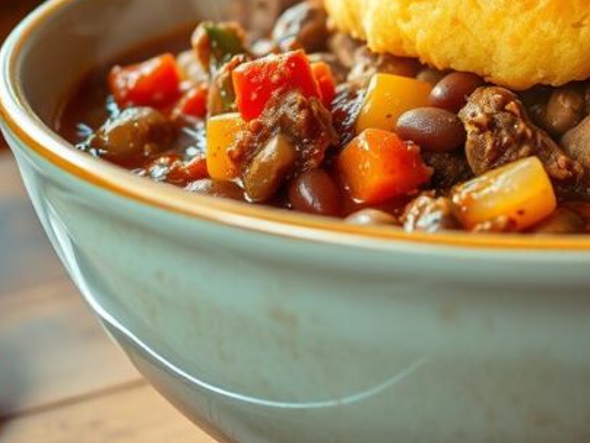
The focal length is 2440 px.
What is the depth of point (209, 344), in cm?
35.7
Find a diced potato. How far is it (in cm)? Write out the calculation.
Pixel: (507, 198)
Edge pixels: (454, 209), (551, 187)
Size in pixels = sqrt((551 - 454)**2 + (209 - 187)**2) = 99 px
Actual size ~ 1.6 cm
Depth = focal length * actual size / size in pixels = 2440 * 1.6 / 99 = 39.4 cm
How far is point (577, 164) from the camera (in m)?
0.401
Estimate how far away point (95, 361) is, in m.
0.446
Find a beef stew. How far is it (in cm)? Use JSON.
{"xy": [545, 145], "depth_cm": 39.5}
